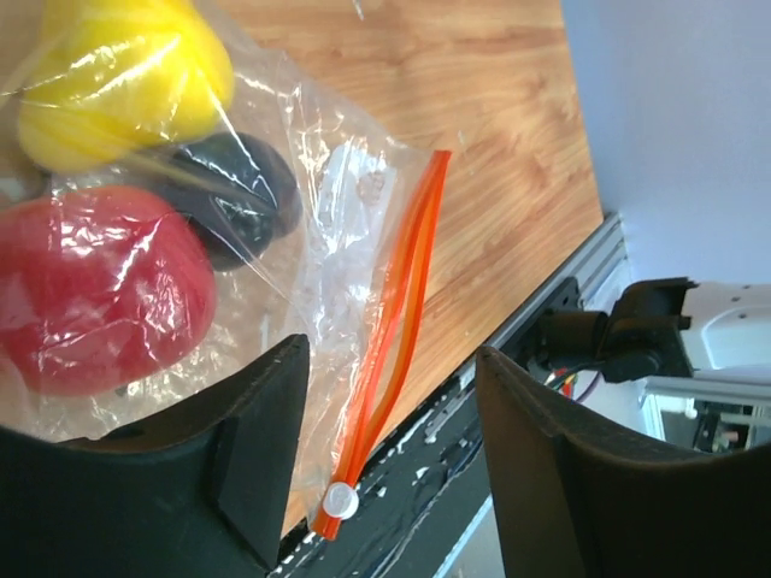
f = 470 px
L/R of the bag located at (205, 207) w.r.t. gripper: Left.
L/R of the yellow fruit located at (133, 75) w.r.t. gripper: Left.
L/R of the orange zip strip located at (370, 426) w.r.t. gripper: Left.
L/R of the red fruit located at (109, 292) w.r.t. gripper: Left.
forward fingertip travel left to the bag: 6.3 cm.
